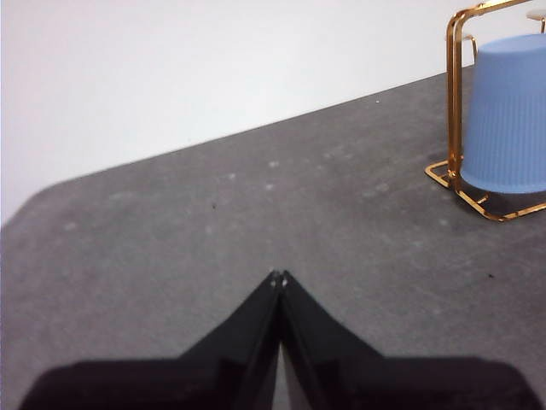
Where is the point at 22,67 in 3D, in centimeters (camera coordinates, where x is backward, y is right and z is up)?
(-62.8, -41.6, 22.3)

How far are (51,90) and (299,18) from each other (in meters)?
0.43

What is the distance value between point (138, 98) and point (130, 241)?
0.31 m

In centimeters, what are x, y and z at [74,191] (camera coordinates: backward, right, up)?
(-67.0, -35.2, 2.4)

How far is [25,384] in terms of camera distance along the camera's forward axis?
0.32m

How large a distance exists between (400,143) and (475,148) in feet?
0.69

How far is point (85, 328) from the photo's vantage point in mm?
358

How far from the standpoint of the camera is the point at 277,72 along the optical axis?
70.1 cm

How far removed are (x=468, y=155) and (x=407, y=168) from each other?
135 mm

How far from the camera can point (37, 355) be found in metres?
0.34

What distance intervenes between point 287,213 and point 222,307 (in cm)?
14.9

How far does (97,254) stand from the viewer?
0.47m

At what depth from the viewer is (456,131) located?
377 millimetres

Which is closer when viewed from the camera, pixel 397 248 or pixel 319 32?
pixel 397 248

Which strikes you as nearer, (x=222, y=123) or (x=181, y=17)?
(x=181, y=17)

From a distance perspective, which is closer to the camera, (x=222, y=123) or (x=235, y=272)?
(x=235, y=272)

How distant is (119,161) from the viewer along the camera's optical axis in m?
0.73

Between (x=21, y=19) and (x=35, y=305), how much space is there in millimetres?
459

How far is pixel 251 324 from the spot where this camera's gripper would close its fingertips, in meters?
0.04

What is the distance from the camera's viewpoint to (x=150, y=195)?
1.911 ft

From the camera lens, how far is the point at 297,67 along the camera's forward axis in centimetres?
70.4

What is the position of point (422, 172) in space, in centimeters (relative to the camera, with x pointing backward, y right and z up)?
(-45.4, 16.7, 3.8)

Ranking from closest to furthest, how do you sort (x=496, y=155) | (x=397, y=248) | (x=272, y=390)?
(x=272, y=390)
(x=496, y=155)
(x=397, y=248)

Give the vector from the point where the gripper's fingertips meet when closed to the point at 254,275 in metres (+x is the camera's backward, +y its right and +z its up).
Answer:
(-0.234, -0.023, -0.039)

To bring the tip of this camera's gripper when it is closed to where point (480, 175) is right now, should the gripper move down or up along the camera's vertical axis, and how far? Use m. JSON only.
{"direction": "up", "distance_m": 0.052}

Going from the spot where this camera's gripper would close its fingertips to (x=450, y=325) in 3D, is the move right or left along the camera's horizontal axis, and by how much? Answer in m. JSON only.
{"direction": "right", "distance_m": 0.120}

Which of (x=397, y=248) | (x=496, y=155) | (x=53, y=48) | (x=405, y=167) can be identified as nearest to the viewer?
(x=496, y=155)
